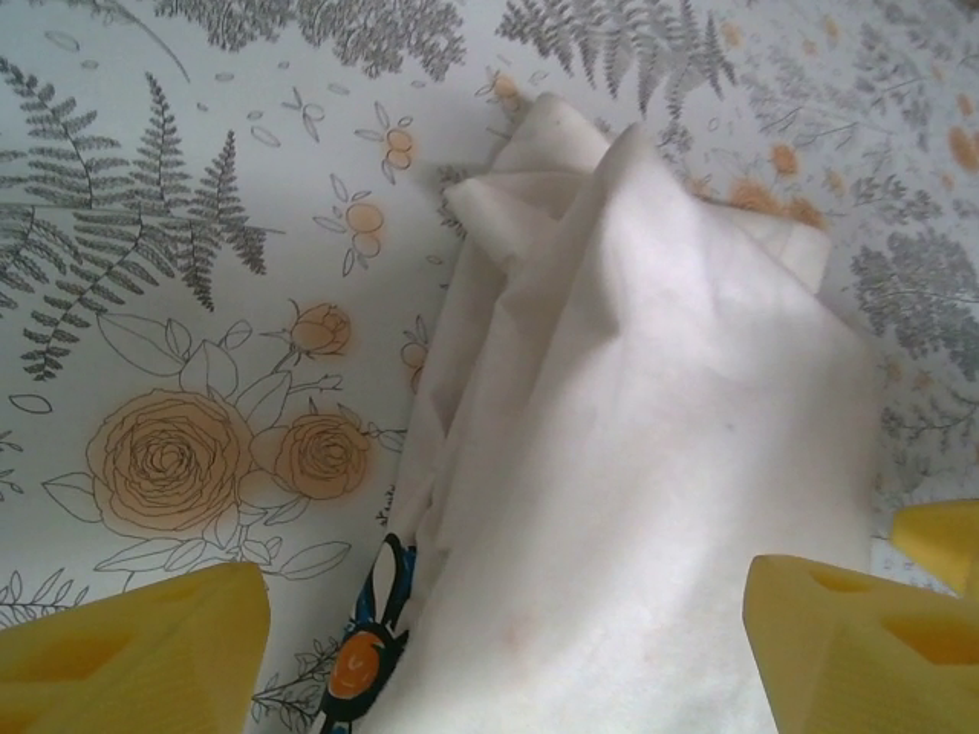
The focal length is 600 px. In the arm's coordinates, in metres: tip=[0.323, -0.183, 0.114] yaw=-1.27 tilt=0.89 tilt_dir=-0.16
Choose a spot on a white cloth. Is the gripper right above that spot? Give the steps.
White cloth: at (644, 416)
Spot straight below the gripper: (348, 577)
Error right in the picture ~ 0.062 m
Error up in the picture ~ 0.041 m
Picture right, in the arm's axes = (cos(yaw), sin(yaw)) = (cos(-1.27), sin(-1.27)) = (0.296, -0.955)
Picture up, in the arm's axes = (-sin(yaw), cos(yaw)) = (0.955, 0.296)
Move = error right * picture right + error up * picture up = 0.062 * (0.296, -0.955) + 0.041 * (0.955, 0.296) = (0.058, -0.047) m
Goal = tip + move = (0.323, -0.183) + (0.058, -0.047) = (0.381, -0.230) m
Distance to move = sqrt(0.058**2 + (-0.047)**2) = 0.075 m
Lined up (within 0.02 m)? 0.075 >= 0.02, so no
